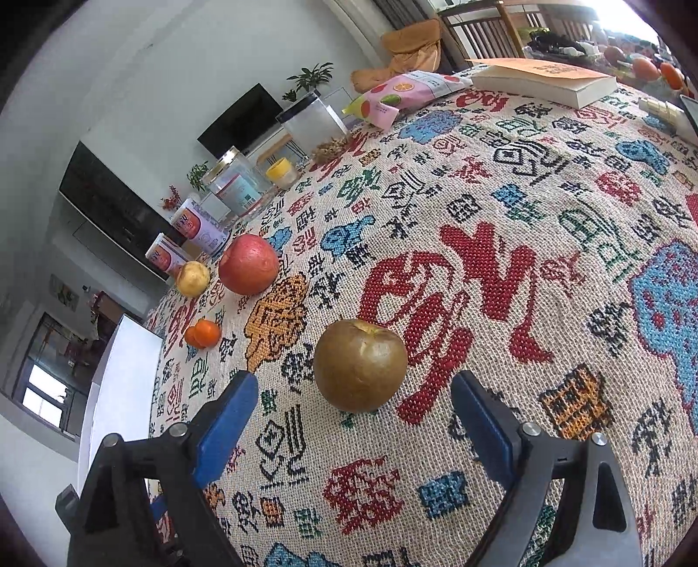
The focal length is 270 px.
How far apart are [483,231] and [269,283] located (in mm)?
206

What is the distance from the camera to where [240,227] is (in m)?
0.466

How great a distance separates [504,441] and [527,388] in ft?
0.174

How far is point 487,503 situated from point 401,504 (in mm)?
42

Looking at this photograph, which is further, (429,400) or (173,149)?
(173,149)

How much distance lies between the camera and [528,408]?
95 mm

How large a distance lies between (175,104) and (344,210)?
2.990m

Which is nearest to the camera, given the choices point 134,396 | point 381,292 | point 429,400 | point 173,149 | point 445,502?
point 445,502

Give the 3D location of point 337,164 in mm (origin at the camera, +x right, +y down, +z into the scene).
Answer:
(-24, -205, 369)

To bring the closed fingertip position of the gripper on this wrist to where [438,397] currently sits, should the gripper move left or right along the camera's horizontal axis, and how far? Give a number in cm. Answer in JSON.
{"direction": "right", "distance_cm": 4.2}

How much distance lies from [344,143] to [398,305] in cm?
33.5

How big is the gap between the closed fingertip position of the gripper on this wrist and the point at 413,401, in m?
0.035

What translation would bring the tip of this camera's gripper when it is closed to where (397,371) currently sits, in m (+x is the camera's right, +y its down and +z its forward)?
(0.019, -0.004, -0.011)

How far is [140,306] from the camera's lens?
3.309m

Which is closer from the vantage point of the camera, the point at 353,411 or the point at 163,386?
the point at 353,411

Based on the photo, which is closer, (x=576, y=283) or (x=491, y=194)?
(x=576, y=283)

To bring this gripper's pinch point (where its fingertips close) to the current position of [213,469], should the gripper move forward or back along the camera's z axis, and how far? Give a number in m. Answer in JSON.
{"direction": "back", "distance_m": 0.067}

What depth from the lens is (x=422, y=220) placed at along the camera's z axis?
19.1 cm

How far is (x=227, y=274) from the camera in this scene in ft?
0.815

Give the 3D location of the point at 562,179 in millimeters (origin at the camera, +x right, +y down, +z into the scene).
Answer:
(156, -90, 140)

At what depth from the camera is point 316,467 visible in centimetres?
13.7

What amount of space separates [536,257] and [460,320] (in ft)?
0.201

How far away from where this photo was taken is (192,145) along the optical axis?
6.845 feet

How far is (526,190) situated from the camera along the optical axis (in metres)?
0.156

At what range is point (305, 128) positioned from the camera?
1.174 feet

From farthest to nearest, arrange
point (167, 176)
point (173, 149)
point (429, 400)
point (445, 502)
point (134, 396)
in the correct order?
point (167, 176), point (173, 149), point (134, 396), point (429, 400), point (445, 502)

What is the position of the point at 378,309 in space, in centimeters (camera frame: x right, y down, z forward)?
(1.7, 0.6, 17.8)
